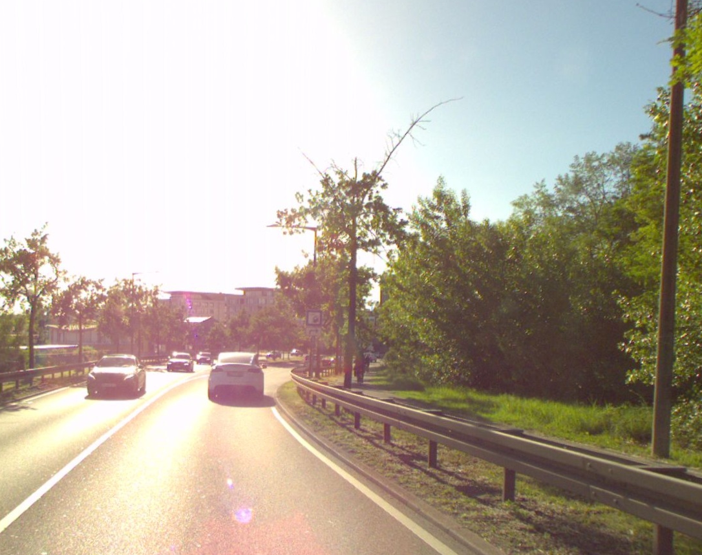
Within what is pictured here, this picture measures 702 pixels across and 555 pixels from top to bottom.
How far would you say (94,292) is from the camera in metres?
36.5

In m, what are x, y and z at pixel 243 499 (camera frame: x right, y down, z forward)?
(-1.10, 2.24, 6.19)

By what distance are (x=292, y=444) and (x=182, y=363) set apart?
39.6 metres

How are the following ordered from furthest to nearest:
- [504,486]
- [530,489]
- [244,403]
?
[244,403]
[530,489]
[504,486]

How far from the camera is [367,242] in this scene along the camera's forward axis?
1661 centimetres

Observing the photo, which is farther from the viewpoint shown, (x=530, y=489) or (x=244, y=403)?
(x=244, y=403)

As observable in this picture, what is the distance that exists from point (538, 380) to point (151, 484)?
15837mm

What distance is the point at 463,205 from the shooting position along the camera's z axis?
26.6m

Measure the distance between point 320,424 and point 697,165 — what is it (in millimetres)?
7416

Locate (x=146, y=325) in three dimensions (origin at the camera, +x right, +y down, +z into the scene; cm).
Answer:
(-2051, 456, 6002)

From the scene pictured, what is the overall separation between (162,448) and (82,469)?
2.18 meters

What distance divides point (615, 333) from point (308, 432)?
9.34 meters

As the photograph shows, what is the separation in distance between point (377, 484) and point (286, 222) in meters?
8.20

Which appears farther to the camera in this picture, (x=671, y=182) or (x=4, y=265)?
(x=4, y=265)

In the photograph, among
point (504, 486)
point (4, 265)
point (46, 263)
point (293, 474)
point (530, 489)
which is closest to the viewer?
point (504, 486)

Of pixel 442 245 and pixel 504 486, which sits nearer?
pixel 504 486

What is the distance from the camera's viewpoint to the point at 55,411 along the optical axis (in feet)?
48.8

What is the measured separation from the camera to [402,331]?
3086 centimetres

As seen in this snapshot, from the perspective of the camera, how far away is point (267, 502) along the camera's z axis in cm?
616

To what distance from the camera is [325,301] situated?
86.9ft

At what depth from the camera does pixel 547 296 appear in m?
20.4

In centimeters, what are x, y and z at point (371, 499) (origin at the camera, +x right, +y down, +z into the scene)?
(18, 230, 662)

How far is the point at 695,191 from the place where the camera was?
11772 millimetres
